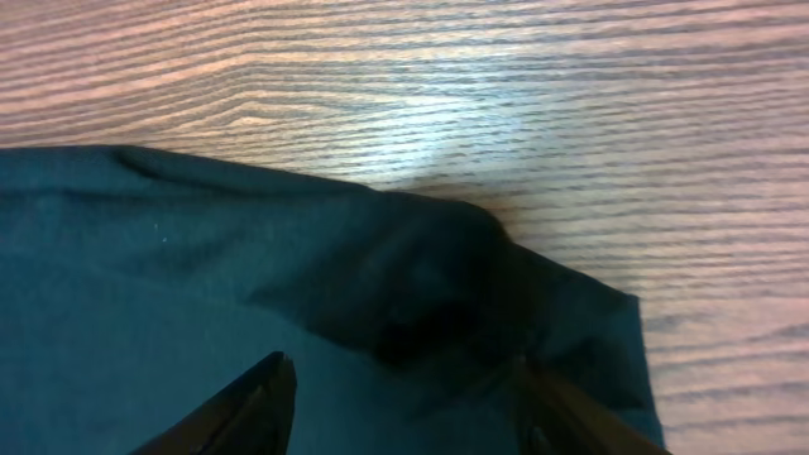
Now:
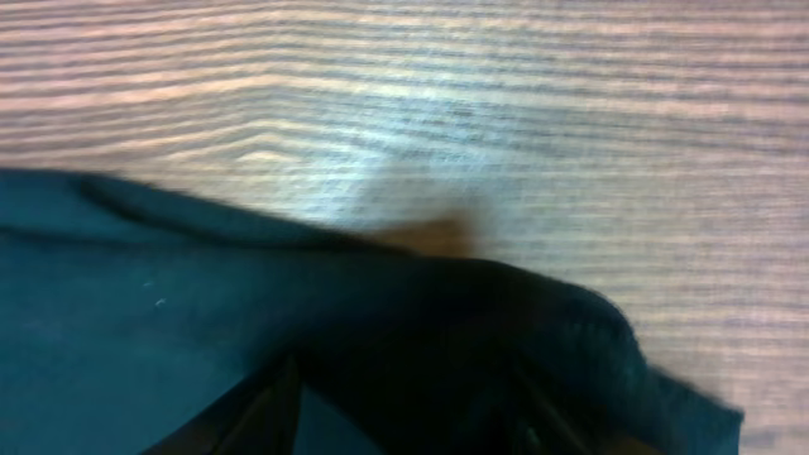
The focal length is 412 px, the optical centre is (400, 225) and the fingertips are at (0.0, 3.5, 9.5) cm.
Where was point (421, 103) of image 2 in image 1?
[366, 65]
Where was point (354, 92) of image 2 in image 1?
[313, 62]
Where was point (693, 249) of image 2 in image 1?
[600, 169]
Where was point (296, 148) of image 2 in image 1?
[273, 111]
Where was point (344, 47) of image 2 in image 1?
[303, 25]
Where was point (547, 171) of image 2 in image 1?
[473, 112]
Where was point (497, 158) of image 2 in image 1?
[430, 105]
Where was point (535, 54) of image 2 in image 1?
[456, 14]
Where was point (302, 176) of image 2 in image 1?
[279, 133]
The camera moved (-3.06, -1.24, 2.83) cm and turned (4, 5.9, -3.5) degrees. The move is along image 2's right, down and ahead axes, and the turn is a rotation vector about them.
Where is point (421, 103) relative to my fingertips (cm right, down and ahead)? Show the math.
In image 1: (366, 65)
Lens distortion: small
With the camera's turn undone = (366, 65) rotated by (-4, -5.9, 3.5) degrees = (333, 92)
Parallax in x = 333 - 421 = -88 px
Pixels from centre = 333 - 400 = -67 px
Depth = (focal length * move right - pixels from centre * move ahead) / parallax = (412 * (-3.06) - (-67) * 2.83) / (-88) = (-1260.72 - (-189.61)) / (-88) = -1071.11 / (-88) = 12.2 cm
Right of the camera = (x - centre x) * depth / focal length = (421 - 400) * 12.2 / 412 = 0.6 cm
Down from the camera = (y - centre y) * depth / focal length = (103 - 225) * 12.2 / 412 = -3.6 cm
Offset = (right, down, depth) - fingertips = (0.6, -3.6, 12.2) - (0.0, 3.5, 9.5) = (0.6, -7.1, 2.7) cm
Between the fingers? no
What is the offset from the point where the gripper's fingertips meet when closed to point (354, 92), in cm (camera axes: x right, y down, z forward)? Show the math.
In image 1: (313, 62)
Lens distortion: small
With the camera's turn undone = (313, 62) rotated by (-4, -5.9, 3.5) degrees = (280, 84)
Parallax in x = 280 - 354 = -74 px
Pixels from centre = 280 - 400 = -120 px
Depth = (focal length * move right - pixels from centre * move ahead) / parallax = (412 * (-3.06) - (-120) * 2.83) / (-74) = (-1260.72 - (-339.6)) / (-74) = -921.12 / (-74) = 12.4 cm
Right of the camera = (x - centre x) * depth / focal length = (354 - 400) * 12.4 / 412 = -1.4 cm
Down from the camera = (y - centre y) * depth / focal length = (92 - 225) * 12.4 / 412 = -4.0 cm
Offset = (right, down, depth) - fingertips = (-1.4, -4.0, 12.4) - (0.0, 3.5, 9.5) = (-1.4, -7.5, 2.9) cm
Between the fingers? no
